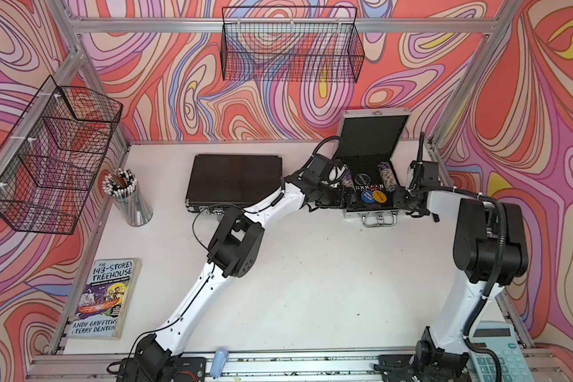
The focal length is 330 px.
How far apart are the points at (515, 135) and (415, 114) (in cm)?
34.2
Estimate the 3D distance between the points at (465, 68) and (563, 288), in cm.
66.5
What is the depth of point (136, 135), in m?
1.233
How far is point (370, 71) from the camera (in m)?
1.035
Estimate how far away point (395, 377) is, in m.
0.740
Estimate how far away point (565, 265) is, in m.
0.724
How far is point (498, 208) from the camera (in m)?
0.582
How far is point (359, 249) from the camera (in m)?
0.965
